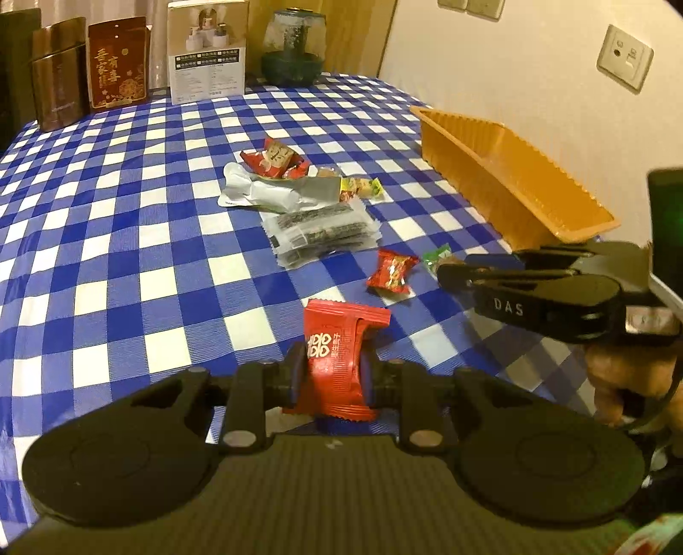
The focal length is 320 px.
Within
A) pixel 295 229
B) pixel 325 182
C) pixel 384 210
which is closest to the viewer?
pixel 295 229

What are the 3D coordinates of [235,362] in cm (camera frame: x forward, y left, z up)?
(17.6, 5.6, -5.4)

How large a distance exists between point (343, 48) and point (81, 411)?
0.813 metres

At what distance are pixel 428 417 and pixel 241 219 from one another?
23.7 cm

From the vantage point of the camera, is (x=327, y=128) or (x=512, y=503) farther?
(x=327, y=128)

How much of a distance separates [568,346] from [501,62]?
0.512 metres

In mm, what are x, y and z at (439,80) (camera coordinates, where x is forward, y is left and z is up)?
(577, -235, 410)

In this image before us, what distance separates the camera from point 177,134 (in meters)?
0.365

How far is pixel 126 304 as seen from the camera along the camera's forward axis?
0.607 ft

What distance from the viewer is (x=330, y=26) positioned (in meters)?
0.574

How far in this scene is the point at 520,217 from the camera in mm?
268

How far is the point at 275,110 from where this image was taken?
1.479 feet

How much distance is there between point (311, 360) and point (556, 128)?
0.537 meters

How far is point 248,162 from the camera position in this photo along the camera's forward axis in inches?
11.70

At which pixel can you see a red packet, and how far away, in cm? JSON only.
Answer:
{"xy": [337, 359], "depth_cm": 13.9}

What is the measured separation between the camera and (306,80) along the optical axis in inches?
21.38

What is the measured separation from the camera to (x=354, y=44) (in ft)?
2.082
